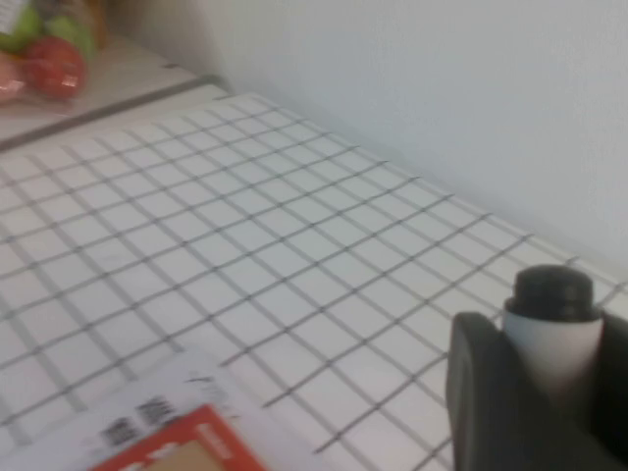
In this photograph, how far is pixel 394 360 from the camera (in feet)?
1.456

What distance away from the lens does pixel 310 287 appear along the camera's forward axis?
50.6 cm

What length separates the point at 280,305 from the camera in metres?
0.485

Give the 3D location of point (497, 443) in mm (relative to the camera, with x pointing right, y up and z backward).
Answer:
(22, -23, -68)

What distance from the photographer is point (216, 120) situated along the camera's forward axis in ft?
2.534

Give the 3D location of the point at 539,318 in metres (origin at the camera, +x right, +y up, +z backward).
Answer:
(0.039, -0.013, -0.100)

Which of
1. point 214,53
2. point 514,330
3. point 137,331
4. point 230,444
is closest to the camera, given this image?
point 514,330

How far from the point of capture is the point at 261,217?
1.938 feet

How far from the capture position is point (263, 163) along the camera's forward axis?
68.3 centimetres

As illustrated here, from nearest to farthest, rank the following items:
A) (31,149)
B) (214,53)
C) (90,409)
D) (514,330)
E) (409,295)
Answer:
1. (514,330)
2. (90,409)
3. (409,295)
4. (31,149)
5. (214,53)

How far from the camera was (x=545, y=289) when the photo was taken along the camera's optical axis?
100mm

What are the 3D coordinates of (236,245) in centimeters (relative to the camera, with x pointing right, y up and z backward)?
(-6.4, -0.3, -54.7)

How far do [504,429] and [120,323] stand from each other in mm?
420

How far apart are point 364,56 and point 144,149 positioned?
0.894 ft

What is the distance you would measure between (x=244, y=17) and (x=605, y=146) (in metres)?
0.487

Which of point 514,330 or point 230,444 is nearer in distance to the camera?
point 514,330

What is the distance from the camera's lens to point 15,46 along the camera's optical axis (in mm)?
772

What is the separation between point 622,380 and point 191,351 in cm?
36.5

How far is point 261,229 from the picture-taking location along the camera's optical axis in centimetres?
57.3

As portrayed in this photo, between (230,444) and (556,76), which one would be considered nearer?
(230,444)

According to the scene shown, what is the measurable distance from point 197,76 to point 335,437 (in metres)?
0.669

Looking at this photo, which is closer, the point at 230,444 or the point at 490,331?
the point at 490,331

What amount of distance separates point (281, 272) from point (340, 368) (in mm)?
119
